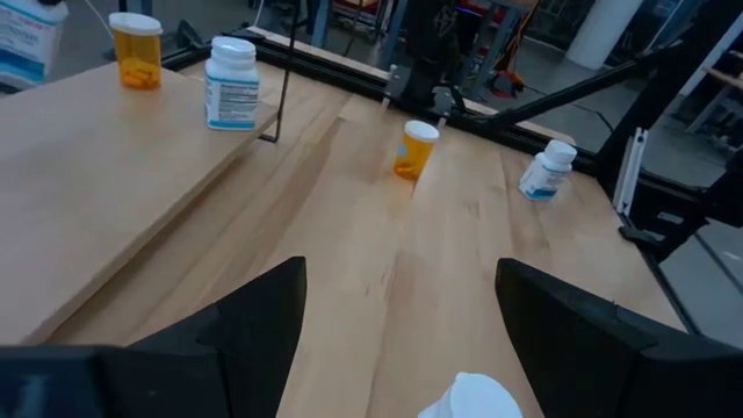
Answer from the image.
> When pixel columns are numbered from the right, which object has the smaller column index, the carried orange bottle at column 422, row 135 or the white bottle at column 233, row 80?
the carried orange bottle
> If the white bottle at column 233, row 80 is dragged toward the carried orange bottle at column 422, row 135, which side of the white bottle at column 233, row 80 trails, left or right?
left
